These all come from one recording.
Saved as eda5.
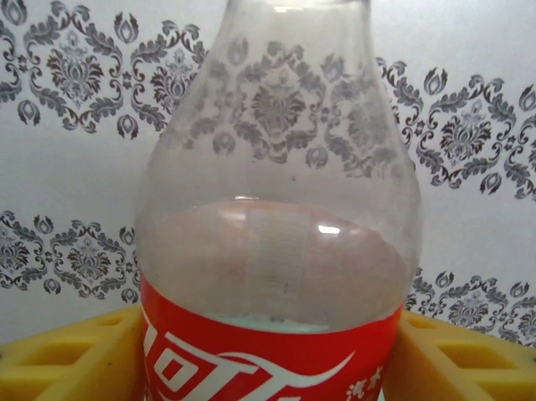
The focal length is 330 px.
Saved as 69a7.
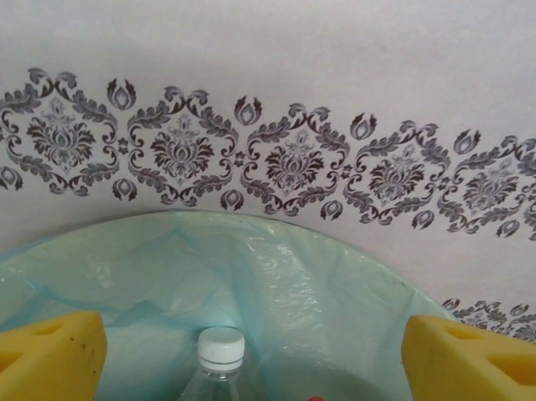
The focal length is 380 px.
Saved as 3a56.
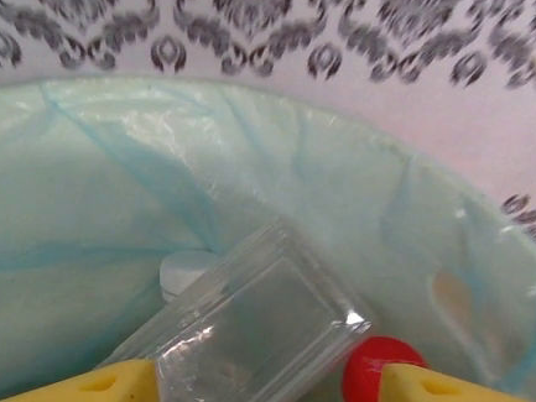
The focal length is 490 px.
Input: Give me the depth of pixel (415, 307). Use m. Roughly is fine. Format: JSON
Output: {"value_m": 0.19}
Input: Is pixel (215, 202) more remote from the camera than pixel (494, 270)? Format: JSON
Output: {"value": true}
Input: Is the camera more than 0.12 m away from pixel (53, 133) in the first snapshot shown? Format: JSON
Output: {"value": true}
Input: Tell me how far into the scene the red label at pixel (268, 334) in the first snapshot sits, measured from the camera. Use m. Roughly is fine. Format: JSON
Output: {"value_m": 0.06}
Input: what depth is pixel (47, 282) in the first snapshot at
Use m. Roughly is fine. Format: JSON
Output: {"value_m": 0.25}
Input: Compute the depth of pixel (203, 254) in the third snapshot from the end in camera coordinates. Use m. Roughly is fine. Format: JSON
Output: {"value_m": 0.07}
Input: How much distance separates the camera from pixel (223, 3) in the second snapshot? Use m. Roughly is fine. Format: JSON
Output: {"value_m": 0.15}
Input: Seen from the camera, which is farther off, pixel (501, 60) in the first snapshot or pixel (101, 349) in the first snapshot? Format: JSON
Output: {"value": "pixel (501, 60) in the first snapshot"}
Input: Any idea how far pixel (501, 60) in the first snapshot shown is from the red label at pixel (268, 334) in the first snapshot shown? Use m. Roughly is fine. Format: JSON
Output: {"value_m": 0.22}
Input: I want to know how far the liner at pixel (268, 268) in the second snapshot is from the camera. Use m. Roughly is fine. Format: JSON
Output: {"value_m": 0.23}
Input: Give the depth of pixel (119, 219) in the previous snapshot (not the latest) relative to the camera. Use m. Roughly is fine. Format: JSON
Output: {"value_m": 0.22}
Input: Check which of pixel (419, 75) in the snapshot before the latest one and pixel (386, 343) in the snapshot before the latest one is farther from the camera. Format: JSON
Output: {"value": "pixel (386, 343) in the snapshot before the latest one"}
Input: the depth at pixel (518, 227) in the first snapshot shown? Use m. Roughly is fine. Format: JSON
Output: {"value_m": 0.23}
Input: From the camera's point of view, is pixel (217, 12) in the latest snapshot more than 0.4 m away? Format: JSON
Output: {"value": false}
